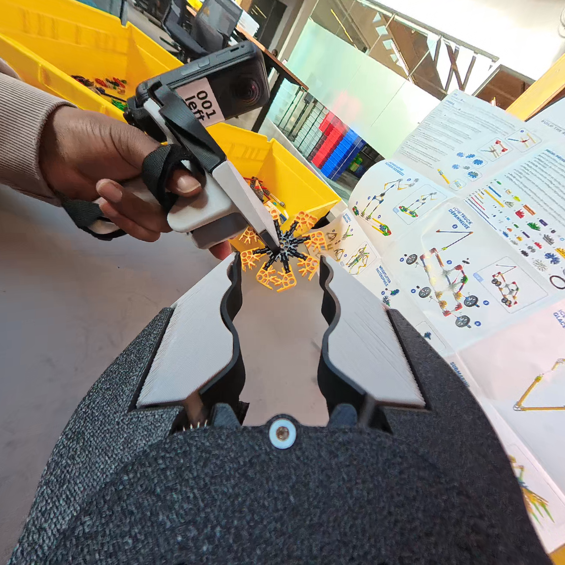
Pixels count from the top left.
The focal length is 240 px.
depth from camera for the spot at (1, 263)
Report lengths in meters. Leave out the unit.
0.18

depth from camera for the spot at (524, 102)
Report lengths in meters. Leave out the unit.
2.00

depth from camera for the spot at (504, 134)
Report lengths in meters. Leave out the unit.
0.37

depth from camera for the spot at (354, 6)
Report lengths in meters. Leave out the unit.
4.14

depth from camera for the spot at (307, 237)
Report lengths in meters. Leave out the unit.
0.16

